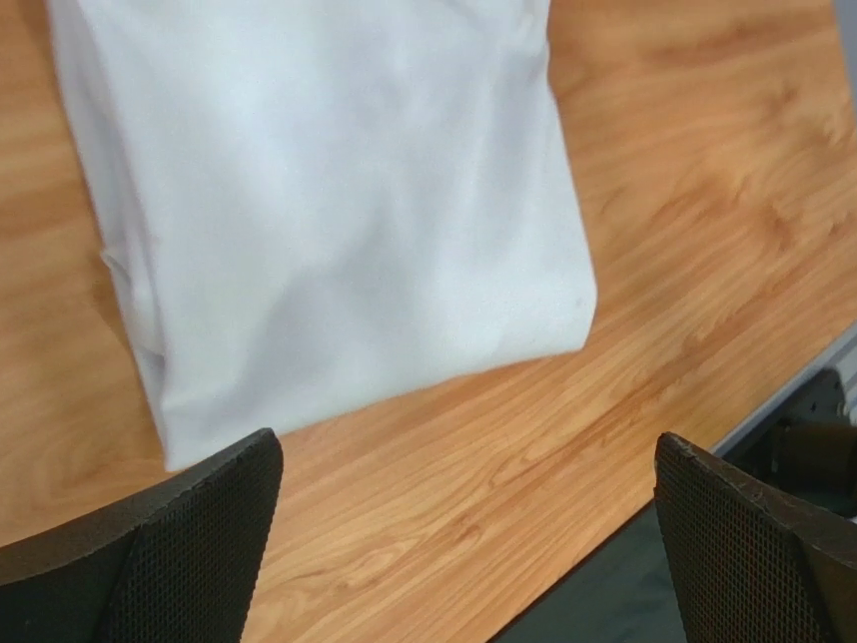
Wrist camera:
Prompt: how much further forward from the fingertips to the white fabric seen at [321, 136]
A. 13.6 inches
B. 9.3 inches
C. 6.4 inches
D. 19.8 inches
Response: C.

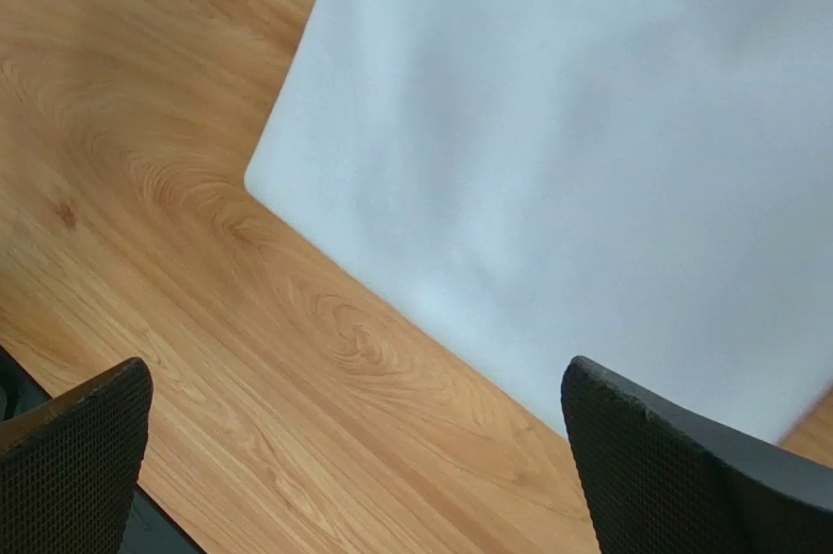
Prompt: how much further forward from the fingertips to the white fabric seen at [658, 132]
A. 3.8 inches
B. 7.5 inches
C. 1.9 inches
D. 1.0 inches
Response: A.

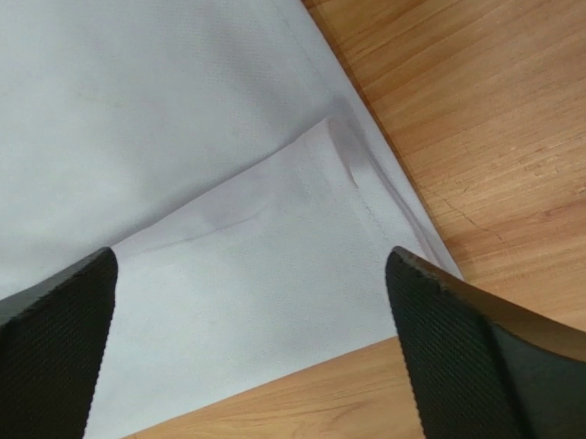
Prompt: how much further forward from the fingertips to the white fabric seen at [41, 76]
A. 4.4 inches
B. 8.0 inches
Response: A.

